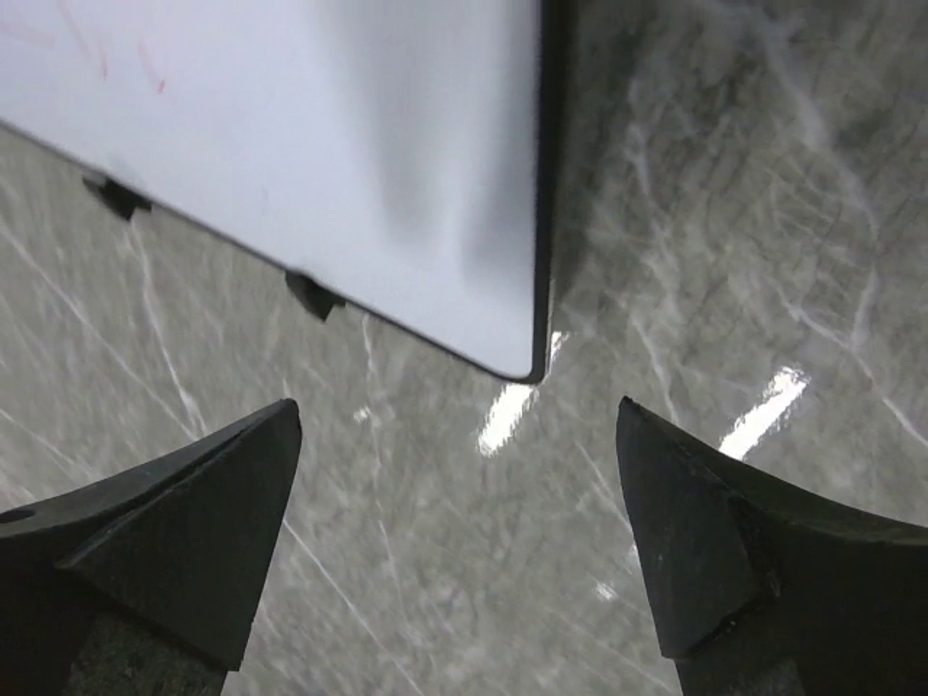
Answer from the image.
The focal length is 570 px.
Along the approach axis only, how far from the fingertips to the whiteboard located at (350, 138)? (Unit: inches) -> approximately 2.5 inches
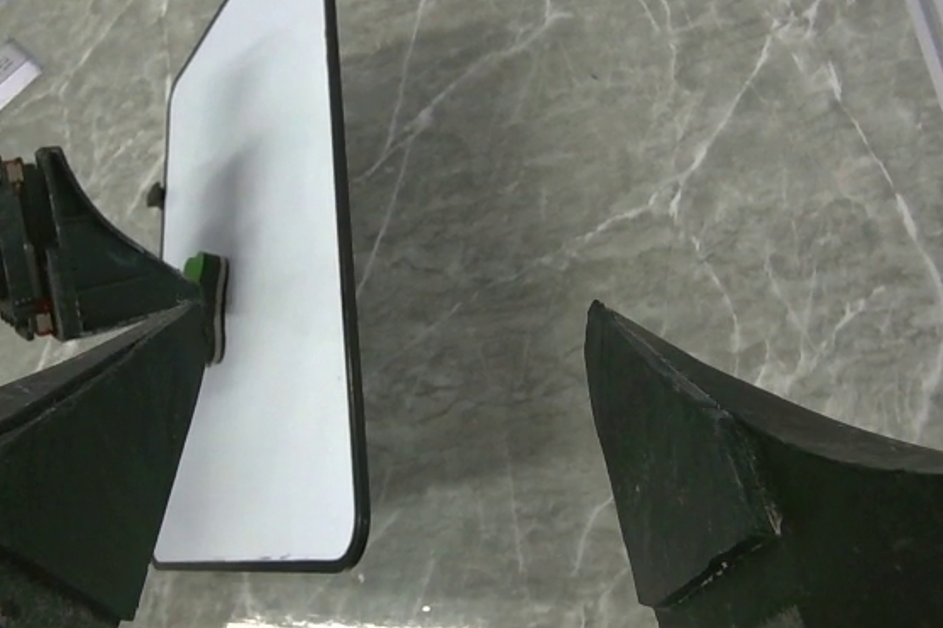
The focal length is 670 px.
Along the approach axis only, how far from the fingertips to the whiteboard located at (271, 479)? (Unit: inches) -> approximately 1.7 inches
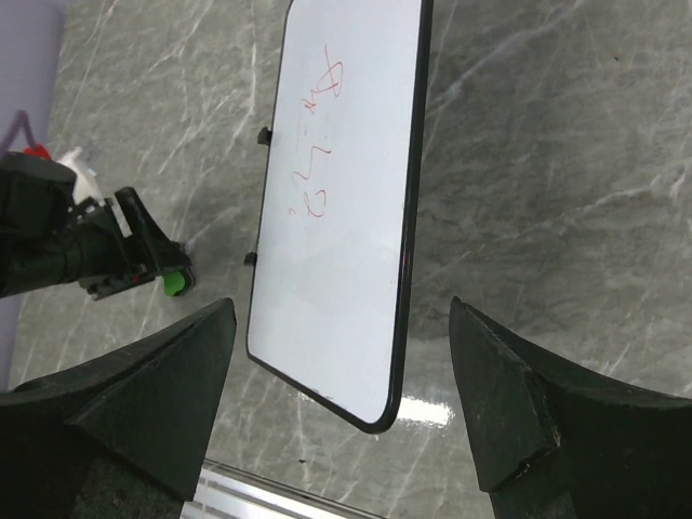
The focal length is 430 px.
Along the approach axis only, how far from the fingertips to the whiteboard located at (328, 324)? (Unit: inches) -> approximately 2.6 inches
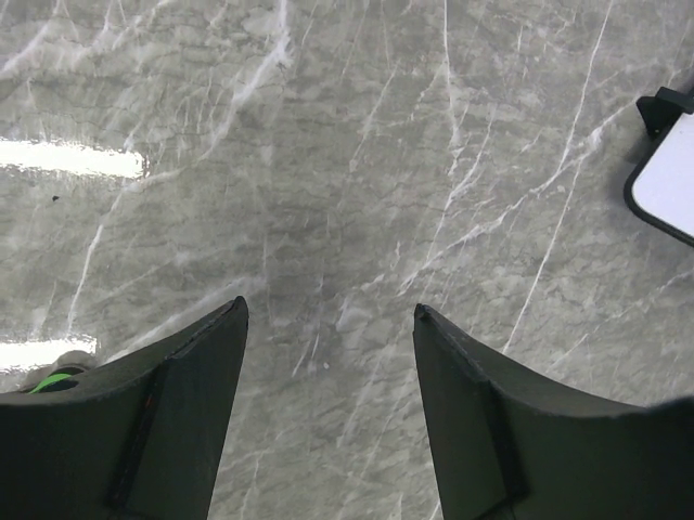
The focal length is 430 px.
Along the approach axis only, how far from the fingertips to the whiteboard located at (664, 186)? (Unit: inches) -> approximately 6.9 inches
